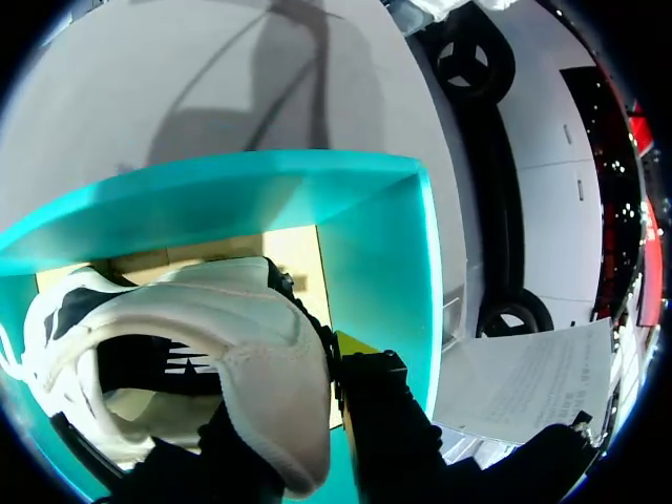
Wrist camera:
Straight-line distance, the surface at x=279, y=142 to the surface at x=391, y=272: 17.2 cm.
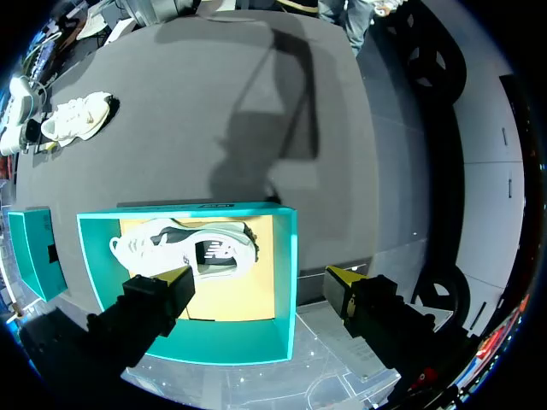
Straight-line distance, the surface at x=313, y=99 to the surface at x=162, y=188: 39.3 cm.
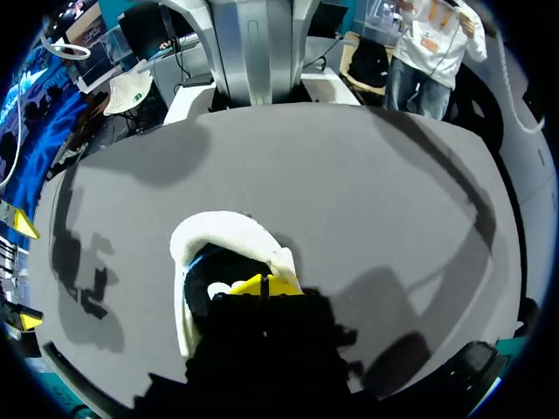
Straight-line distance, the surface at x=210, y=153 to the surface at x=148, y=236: 14.3 cm.
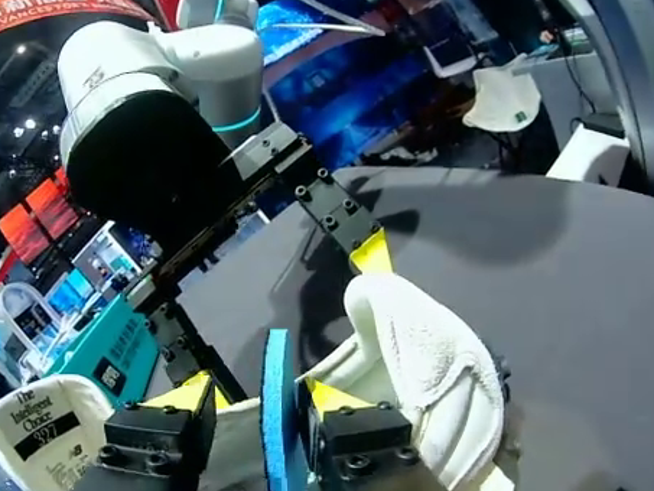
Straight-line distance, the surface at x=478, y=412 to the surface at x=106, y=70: 27.4 cm.
